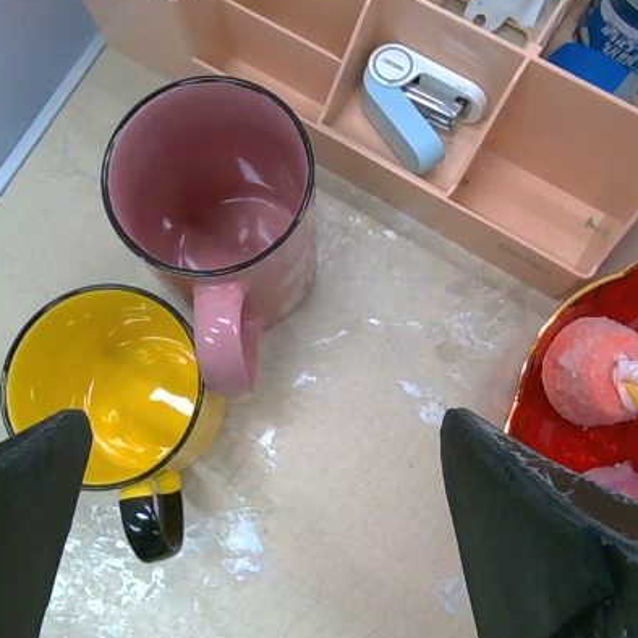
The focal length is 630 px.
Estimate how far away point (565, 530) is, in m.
0.082
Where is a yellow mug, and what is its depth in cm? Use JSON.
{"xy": [107, 352], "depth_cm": 33.9}
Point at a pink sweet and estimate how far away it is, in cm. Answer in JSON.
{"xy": [583, 353], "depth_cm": 30.9}
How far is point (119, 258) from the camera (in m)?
0.372
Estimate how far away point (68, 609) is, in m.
0.329
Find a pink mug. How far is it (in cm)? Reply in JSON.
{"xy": [209, 162], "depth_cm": 31.2}
